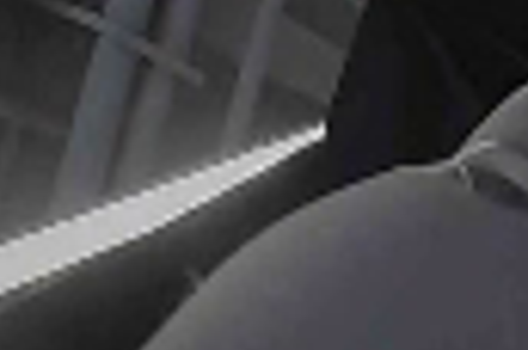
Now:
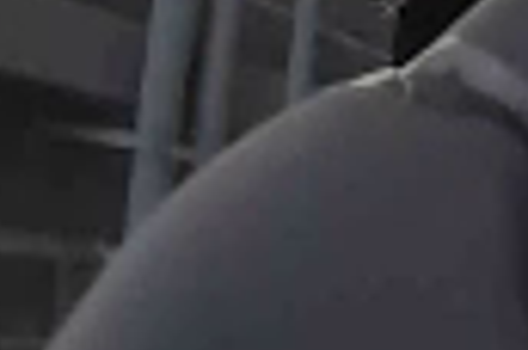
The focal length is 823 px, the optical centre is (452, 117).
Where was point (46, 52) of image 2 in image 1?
out of view
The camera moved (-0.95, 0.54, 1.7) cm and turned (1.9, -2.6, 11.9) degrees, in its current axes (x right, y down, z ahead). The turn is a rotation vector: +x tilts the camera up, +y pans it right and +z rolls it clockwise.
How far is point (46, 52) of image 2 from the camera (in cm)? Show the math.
In image 1: out of view, so can't triangulate
Estimated depth ≈ 208.2 cm
